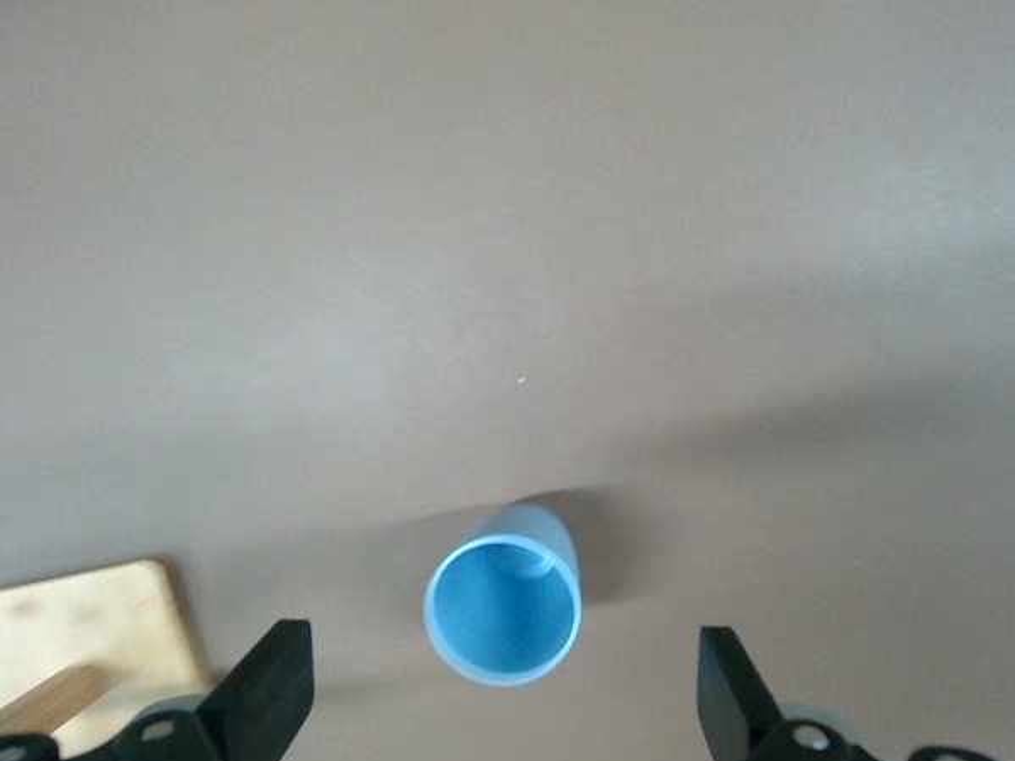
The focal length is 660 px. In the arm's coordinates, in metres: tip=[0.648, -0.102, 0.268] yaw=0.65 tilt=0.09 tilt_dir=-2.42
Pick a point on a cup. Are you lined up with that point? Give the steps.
Cup: at (502, 597)
Where the gripper would land: (568, 471)
Error right in the picture: about -0.040 m
Error up in the picture: about -0.075 m
Picture right, in the arm's axes = (cos(yaw), sin(yaw)) = (cos(0.65), sin(0.65)) = (0.796, 0.605)
Picture up, in the arm's axes = (-sin(yaw), cos(yaw)) = (-0.605, 0.796)
Move = error right * picture right + error up * picture up = -0.040 * (0.796, 0.605) + (-0.075) * (-0.605, 0.796) = (0.014, -0.084) m
Target = tip + move = (0.648, -0.102) + (0.014, -0.084) = (0.662, -0.186) m
Length of the move = sqrt(0.014^2 + (-0.084)^2) = 0.085 m
Lined up (within 0.02 m)? 0.085 >= 0.02, so no
